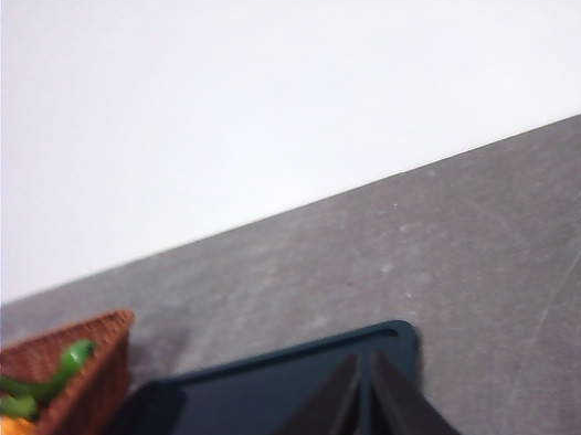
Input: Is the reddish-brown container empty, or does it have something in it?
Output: It has things in it
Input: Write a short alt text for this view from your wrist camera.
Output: A dark, flat tray-like object and a reddish-brown container with colourful items sit on a grey surface in front of a white background.
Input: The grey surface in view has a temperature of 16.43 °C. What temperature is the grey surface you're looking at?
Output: 16.43 °C
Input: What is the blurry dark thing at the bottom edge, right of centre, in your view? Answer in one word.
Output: Gripper
Input: Along the tool's pointing axis, how far past the tip is the basket located at <65, 403>? Give it in centimeters.
Output: About 19.6 centimeters.
Input: the move, not forward, that aims the claw at the black tray located at <232, 420>? Give it in centimeters.
Output: Left: 9.6 centimeters, down: 18.1 centimeters.
